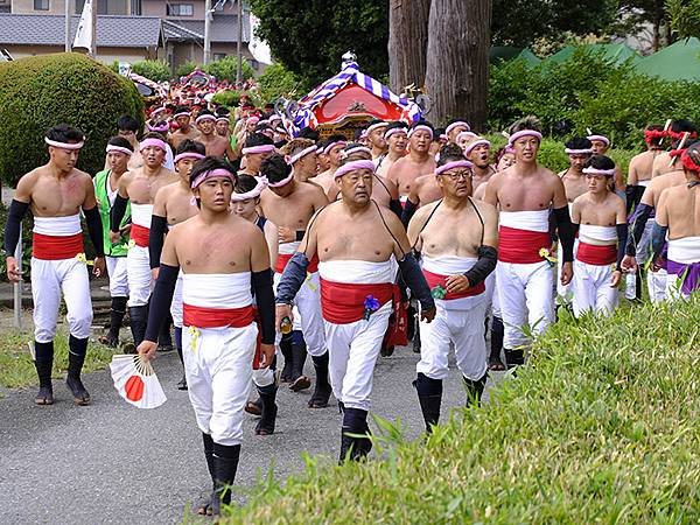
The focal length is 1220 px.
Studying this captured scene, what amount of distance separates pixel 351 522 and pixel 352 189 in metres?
4.07

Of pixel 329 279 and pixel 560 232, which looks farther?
pixel 560 232

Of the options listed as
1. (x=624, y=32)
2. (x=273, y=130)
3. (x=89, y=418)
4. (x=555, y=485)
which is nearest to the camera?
(x=555, y=485)

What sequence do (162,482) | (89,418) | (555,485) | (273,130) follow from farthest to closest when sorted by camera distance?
(273,130) → (89,418) → (162,482) → (555,485)

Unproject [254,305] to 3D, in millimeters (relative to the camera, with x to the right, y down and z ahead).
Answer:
(-530, 238, 6816)

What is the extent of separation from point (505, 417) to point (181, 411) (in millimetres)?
4701

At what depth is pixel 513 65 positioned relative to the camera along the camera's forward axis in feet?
81.1

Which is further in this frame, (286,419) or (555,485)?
(286,419)

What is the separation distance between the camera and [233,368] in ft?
21.4

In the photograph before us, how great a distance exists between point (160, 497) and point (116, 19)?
237 feet

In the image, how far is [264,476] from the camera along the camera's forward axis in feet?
23.5

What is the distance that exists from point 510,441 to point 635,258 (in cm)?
602

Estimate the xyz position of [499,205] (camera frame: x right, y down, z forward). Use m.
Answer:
(1.20, -0.45, 9.74)

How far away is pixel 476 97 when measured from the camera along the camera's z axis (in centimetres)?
1912

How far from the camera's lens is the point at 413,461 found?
417cm

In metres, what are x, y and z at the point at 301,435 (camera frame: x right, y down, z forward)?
(-0.33, 1.17, 8.26)

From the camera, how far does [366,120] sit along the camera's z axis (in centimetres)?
1797

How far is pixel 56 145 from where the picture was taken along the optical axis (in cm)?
914

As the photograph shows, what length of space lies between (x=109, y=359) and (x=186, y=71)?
6241 centimetres

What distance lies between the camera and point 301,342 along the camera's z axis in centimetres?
999

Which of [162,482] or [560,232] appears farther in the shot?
[560,232]

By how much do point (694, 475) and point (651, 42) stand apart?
40040 millimetres

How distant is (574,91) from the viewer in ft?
75.0
